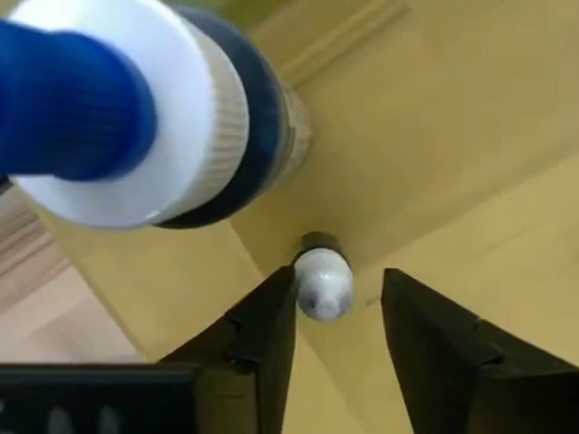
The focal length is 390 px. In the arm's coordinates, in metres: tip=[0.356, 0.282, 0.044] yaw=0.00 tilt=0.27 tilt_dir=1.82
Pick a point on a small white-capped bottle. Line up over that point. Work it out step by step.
Small white-capped bottle: pixel (322, 281)
Spot straight below the gripper: (346, 288)
Offset right in the image ≈ -0.007 m
Offset up in the image ≈ 0.004 m
Image right, in the arm's axes = (cos(yaw), sin(yaw)) = (cos(0.00), sin(0.00)) = (1.000, 0.000)
Image up, in the arm's axes = (-sin(yaw), cos(yaw)) = (0.000, 1.000)
Move = offset right × image right + offset up × image up = -0.007 × (1.000, 0.000) + 0.004 × (0.000, 1.000) = (-0.007, 0.004) m
Goal = tip + move = (0.356, 0.282) + (-0.007, 0.004) = (0.349, 0.286) m
Distance to move = √((-0.007)² + 0.004²) = 0.008 m
Lined up already (within 0.02 m)? 0.008 < 0.02, so yes
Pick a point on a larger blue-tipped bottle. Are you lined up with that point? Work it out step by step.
Larger blue-tipped bottle: pixel (103, 103)
Spot straight below the gripper: (346, 288)
Offset right in the image ≈ -0.023 m
Offset up in the image ≈ 0.036 m
Image right, in the arm's axes = (cos(yaw), sin(yaw)) = (cos(0.00), sin(0.00)) = (1.000, 0.000)
Image up, in the arm's axes = (-sin(yaw), cos(yaw)) = (0.000, 1.000)
Move = offset right × image right + offset up × image up = -0.023 × (1.000, 0.000) + 0.036 × (0.000, 1.000) = (-0.023, 0.036) m
Goal = tip + move = (0.356, 0.282) + (-0.023, 0.036) = (0.333, 0.318) m
Distance to move = √((-0.023)² + 0.036²) = 0.043 m
Lined up (within 0.02 m)? 0.043 ≥ 0.02, so no
